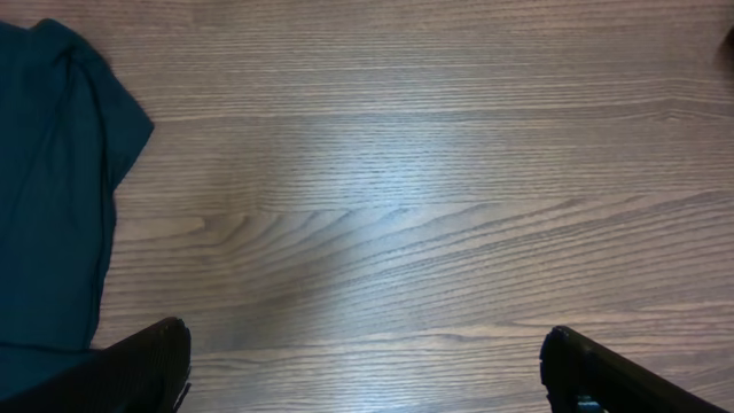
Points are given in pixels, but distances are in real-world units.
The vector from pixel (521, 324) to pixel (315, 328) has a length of 0.204 metres.
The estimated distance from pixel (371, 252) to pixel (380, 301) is 0.047 metres.
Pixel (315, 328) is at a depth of 0.345 metres.
